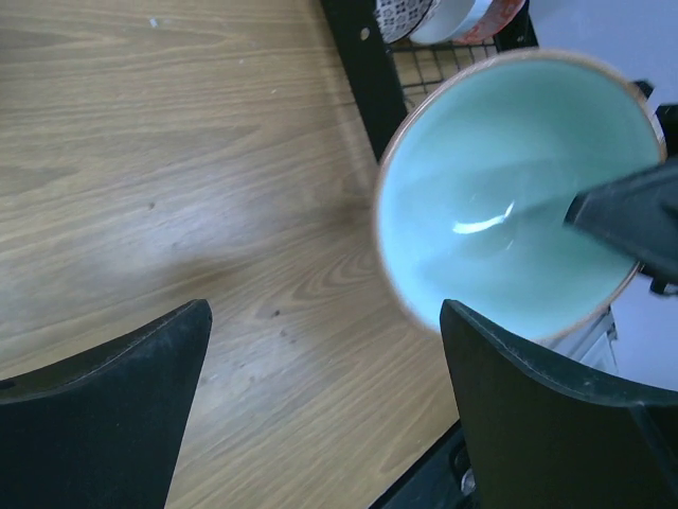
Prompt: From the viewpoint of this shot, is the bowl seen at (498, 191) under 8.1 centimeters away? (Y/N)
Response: N

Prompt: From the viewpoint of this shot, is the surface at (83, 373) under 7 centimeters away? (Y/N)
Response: N

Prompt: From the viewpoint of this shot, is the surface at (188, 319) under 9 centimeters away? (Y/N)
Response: N

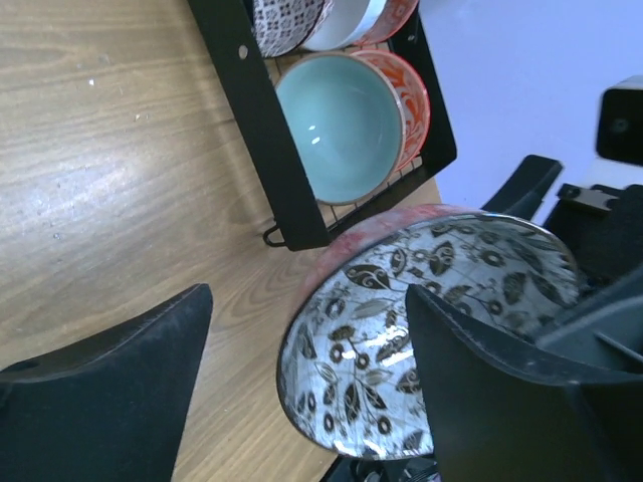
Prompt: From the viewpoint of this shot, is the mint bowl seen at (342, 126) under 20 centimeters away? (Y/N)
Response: N

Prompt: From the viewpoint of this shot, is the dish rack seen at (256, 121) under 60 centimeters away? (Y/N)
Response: Y

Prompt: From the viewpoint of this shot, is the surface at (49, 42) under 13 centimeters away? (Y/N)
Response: N

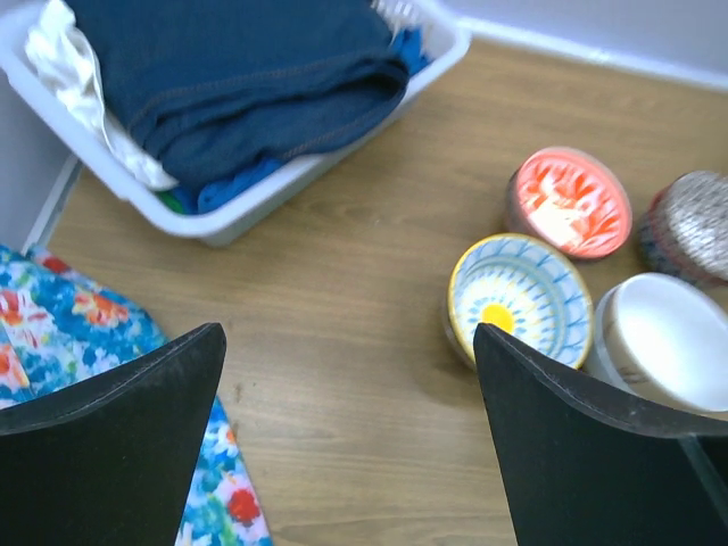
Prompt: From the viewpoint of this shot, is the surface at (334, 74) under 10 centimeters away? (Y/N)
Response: N

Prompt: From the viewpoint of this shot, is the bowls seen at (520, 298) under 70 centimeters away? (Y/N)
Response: Y

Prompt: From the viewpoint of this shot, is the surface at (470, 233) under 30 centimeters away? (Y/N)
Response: N

